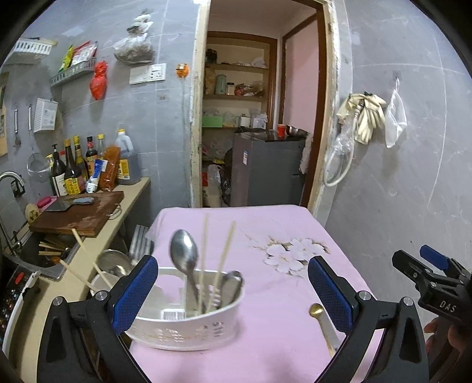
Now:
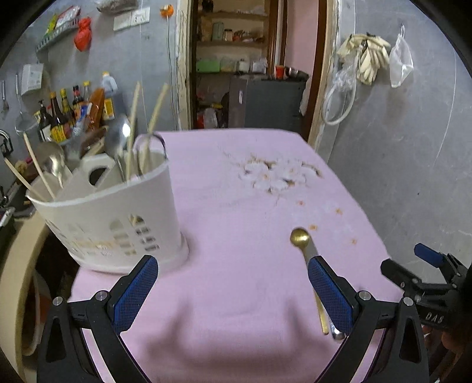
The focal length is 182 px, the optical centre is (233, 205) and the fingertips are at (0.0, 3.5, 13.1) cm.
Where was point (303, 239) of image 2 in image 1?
[318, 311]
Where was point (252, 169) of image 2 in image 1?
[272, 253]
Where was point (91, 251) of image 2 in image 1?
[164, 339]
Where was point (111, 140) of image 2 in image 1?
[174, 250]
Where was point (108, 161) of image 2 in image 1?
[178, 273]
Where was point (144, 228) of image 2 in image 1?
[220, 327]
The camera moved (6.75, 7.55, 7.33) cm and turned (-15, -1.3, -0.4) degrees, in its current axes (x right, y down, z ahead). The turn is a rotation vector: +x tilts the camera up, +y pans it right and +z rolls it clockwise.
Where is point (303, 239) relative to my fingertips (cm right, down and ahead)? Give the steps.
In image 1: (318, 311)
Lens distortion: too large to triangulate
Depth ≈ 22.9 cm
Right of the camera ≈ 9.5 cm
Down from the camera ≈ 4.5 cm
From the fingertips = (right, down, depth) − fingertips = (9.5, 4.5, 22.9) − (0.0, 3.5, 13.1) = (9.5, 1.0, 9.8) cm
If I closed now, would that point be between the fingertips? no
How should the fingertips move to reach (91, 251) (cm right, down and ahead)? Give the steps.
In image 1: (164, 339)
Lens distortion: too large to triangulate
Depth ≈ 14.8 cm
Right of the camera ≈ -15.4 cm
Down from the camera ≈ 5.0 cm
From the fingertips = (right, down, depth) − fingertips = (-15.4, 5.0, 14.8) − (0.0, 3.5, 13.1) = (-15.4, 1.5, 1.7) cm
If I closed now, would that point be between the fingertips? no
